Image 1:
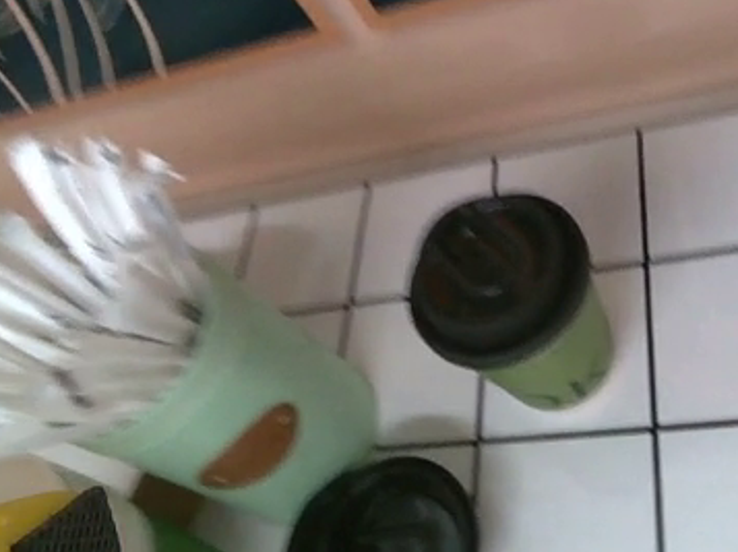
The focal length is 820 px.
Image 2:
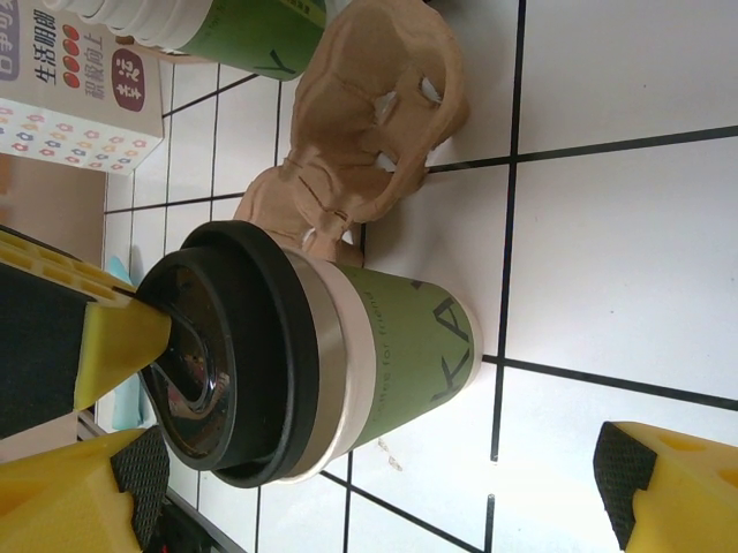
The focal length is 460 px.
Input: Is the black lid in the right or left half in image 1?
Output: Right
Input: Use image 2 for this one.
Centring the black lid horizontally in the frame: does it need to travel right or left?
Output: Right
